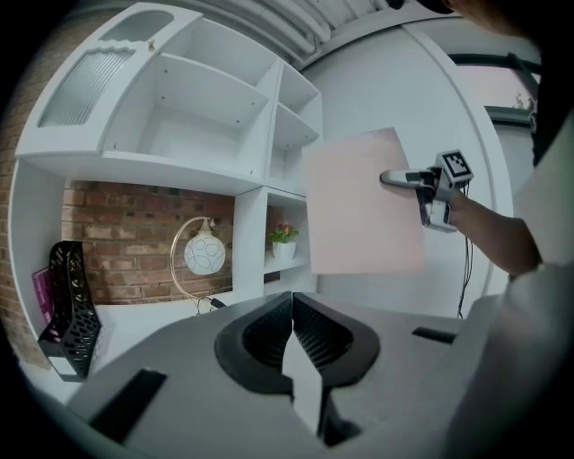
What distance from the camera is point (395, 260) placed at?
22.4cm

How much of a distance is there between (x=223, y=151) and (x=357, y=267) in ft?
2.01

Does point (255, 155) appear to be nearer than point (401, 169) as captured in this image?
No

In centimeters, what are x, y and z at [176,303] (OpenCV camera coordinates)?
(-42.7, 28.7, 38.9)

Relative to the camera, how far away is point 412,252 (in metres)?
0.21

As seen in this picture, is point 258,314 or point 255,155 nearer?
point 258,314

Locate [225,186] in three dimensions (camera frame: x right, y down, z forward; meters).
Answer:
(-0.200, -0.133, 0.399)

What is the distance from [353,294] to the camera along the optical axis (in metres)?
0.57

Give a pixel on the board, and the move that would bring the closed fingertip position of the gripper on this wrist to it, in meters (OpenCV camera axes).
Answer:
(359, 202), offset (0.137, -0.107, 0.146)

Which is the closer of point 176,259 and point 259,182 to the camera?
point 259,182

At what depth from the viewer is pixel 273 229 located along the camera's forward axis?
2.394ft

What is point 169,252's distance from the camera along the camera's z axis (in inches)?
17.10

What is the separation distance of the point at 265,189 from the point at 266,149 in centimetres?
12.7

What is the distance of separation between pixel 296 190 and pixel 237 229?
10.44 inches

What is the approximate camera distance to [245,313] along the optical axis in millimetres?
69

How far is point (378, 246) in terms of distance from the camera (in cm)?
23.7

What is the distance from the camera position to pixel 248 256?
0.42 m

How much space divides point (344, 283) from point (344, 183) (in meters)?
0.53
